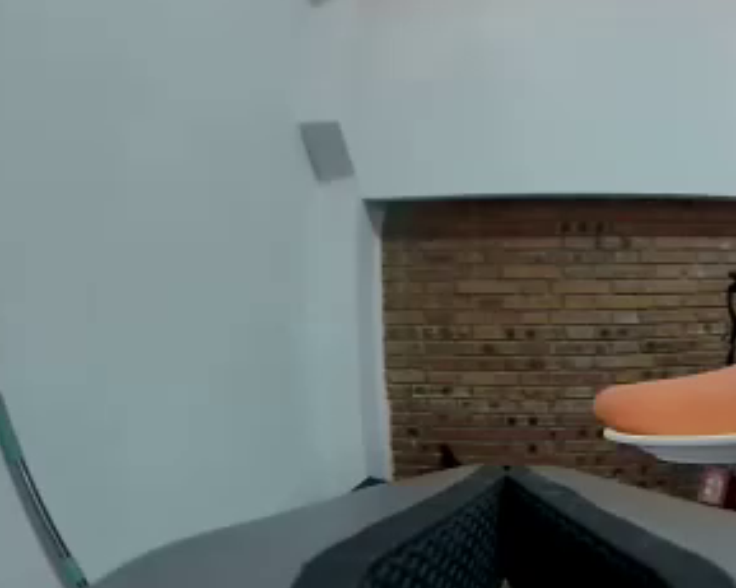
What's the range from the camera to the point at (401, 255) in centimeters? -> I'd estimate 148.4 centimeters.
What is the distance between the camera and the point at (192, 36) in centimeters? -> Close to 77.4 centimeters.
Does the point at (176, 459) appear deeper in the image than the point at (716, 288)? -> No
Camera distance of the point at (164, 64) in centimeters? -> The depth is 72.2 centimeters.
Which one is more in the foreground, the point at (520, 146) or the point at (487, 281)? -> The point at (520, 146) is closer.
